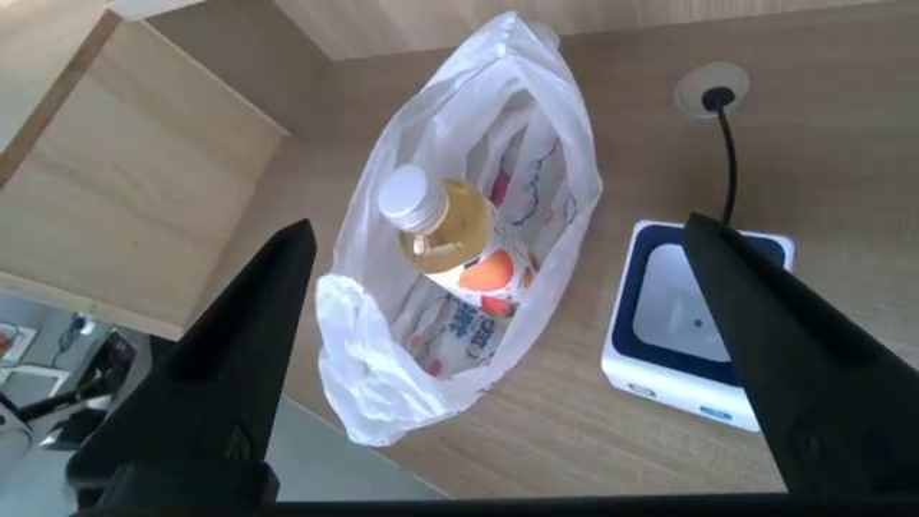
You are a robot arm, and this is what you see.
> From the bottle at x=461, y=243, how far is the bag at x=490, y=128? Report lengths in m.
0.230 m.
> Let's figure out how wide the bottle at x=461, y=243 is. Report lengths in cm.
6.4 cm.
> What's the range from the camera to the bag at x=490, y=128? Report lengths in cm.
48.6 cm.
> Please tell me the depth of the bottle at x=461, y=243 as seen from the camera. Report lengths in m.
0.295 m.
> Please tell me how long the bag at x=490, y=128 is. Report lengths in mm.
368 mm.
